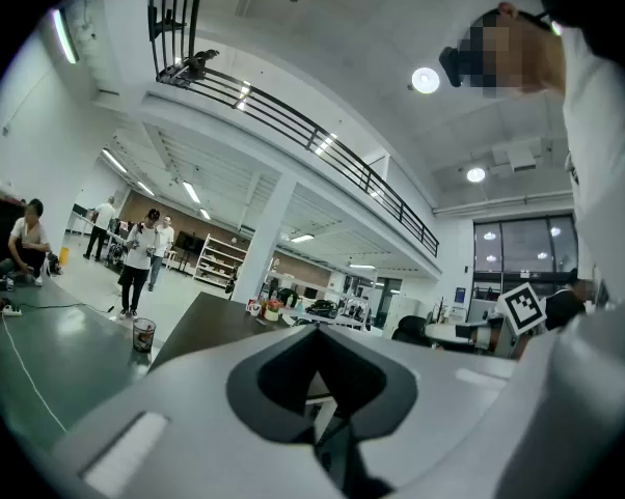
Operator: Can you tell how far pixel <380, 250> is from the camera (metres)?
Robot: About 4.06 m.
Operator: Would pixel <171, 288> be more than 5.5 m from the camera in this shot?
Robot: No.
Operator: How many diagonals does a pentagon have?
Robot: A pentagon has five diagonals.
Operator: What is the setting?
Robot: It is a large indoor workspace with white walls and a high ceiling.
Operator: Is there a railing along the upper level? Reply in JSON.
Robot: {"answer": "yes"}
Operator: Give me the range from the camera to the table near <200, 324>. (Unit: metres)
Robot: About 0.71 m.
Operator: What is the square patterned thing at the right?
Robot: A black and white fiducial marker
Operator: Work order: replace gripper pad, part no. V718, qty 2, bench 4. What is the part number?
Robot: V718
